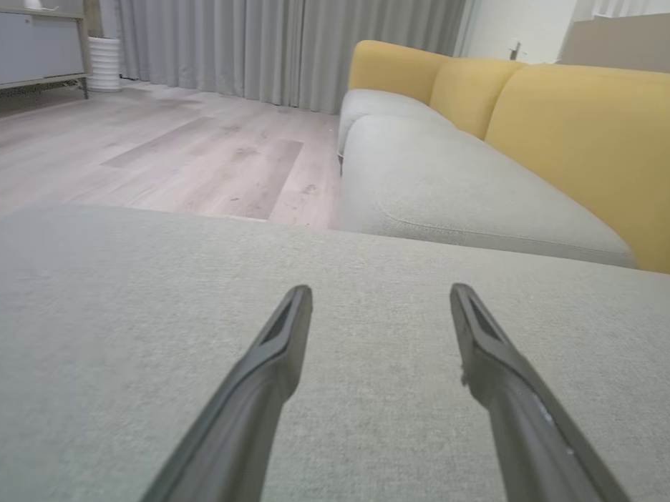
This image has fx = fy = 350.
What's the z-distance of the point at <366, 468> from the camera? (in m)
approx. 0.173 m
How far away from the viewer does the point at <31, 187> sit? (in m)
approx. 1.290 m
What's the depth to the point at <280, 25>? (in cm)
approx. 319.3 cm
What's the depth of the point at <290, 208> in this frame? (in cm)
approx. 138.9 cm
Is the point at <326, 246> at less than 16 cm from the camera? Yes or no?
no
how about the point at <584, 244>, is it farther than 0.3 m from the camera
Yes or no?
yes
